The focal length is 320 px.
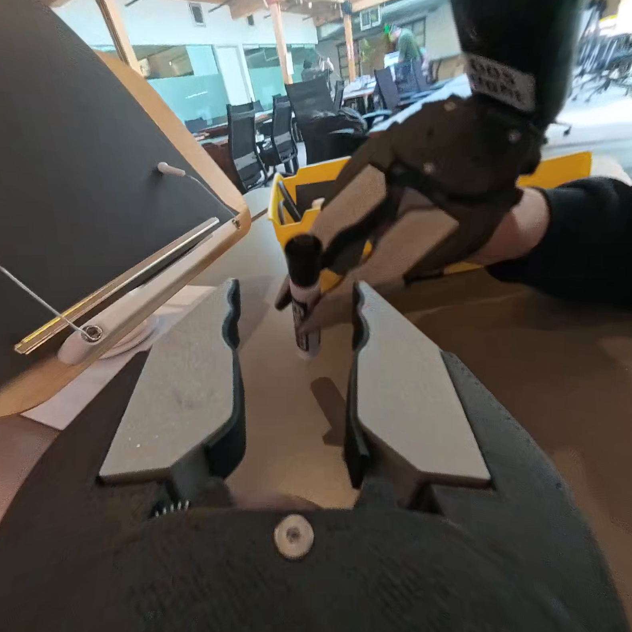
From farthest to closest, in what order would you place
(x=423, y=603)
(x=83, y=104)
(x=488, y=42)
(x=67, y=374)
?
1. (x=83, y=104)
2. (x=67, y=374)
3. (x=488, y=42)
4. (x=423, y=603)

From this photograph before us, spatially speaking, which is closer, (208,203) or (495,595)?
(495,595)

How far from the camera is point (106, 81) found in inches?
12.19

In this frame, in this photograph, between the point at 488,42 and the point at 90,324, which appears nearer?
the point at 488,42

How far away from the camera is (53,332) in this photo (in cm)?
19.1

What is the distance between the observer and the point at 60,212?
0.740 ft

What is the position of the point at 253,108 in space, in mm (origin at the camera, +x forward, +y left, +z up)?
(2643, 540, 1735)

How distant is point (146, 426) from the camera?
6.9 centimetres

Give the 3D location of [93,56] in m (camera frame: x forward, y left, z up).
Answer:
(0.308, 0.226, 0.261)

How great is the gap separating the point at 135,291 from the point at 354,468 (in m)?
0.217

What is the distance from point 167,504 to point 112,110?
1.245ft

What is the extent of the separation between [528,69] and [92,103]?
346 mm

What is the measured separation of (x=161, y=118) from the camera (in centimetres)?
34.6

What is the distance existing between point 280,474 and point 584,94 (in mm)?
7083

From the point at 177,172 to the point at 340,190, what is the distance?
207 millimetres

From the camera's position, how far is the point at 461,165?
0.573 ft

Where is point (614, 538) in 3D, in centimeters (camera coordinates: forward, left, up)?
(15.3, -13.2, -9.9)

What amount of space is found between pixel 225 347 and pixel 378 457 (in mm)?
50

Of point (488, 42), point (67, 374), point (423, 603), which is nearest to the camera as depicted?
point (423, 603)

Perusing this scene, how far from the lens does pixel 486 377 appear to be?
237 millimetres

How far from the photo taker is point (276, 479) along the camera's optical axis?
19.8cm

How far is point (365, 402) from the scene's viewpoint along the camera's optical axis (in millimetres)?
78

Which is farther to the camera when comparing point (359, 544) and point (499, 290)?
point (499, 290)
